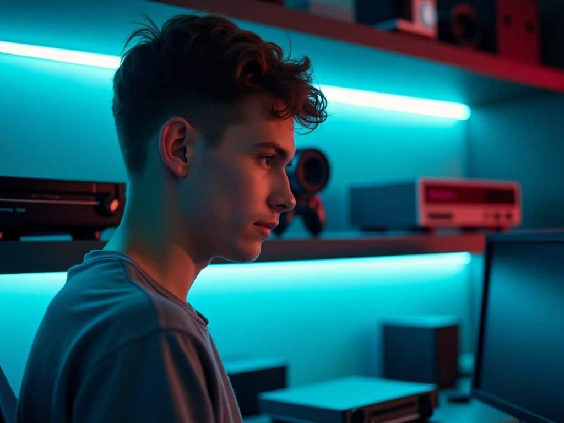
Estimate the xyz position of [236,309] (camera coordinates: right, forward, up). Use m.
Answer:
(-0.12, 1.84, -0.25)

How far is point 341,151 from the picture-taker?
211 cm

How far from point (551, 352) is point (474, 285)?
1.29 metres

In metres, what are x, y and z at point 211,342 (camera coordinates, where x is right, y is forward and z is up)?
(-0.10, 0.97, -0.18)

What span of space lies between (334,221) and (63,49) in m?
0.90

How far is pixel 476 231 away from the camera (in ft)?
6.73

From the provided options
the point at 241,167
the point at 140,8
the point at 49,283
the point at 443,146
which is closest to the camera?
the point at 241,167

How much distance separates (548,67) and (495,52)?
0.78ft

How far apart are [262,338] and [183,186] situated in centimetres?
111

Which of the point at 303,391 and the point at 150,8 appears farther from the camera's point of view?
the point at 303,391

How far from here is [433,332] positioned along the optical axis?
1.95m

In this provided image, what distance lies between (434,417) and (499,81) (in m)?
0.94

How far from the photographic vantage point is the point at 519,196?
205 centimetres

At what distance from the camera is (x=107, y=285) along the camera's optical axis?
0.77 m

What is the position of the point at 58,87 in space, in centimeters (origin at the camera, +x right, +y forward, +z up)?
(-50, 158, 28)

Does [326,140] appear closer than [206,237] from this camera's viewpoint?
No

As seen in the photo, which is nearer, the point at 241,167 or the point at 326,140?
the point at 241,167

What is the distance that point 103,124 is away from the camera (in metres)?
1.66

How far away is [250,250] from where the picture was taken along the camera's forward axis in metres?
0.89

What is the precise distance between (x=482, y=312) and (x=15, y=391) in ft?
3.27

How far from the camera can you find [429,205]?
184 centimetres

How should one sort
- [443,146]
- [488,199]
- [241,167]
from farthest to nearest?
[443,146] > [488,199] > [241,167]

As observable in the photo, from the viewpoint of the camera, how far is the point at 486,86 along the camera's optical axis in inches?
81.7
